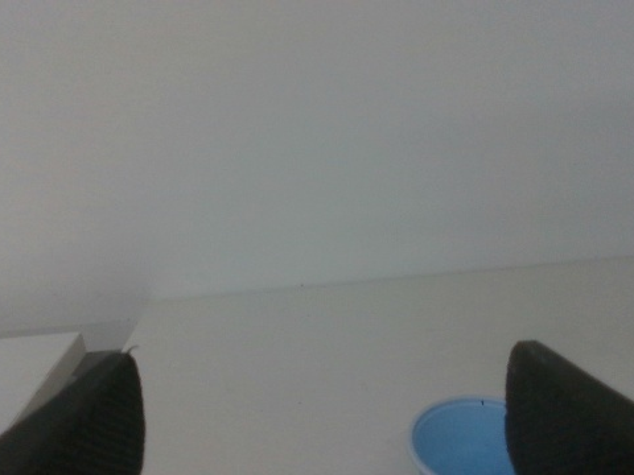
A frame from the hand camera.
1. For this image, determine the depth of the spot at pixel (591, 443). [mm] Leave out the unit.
87
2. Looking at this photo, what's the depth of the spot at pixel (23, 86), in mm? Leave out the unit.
585
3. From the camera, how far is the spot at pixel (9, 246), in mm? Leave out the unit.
647
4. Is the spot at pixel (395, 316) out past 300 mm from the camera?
yes
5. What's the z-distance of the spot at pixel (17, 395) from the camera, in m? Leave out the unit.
0.508
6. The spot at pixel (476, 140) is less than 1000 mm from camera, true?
yes
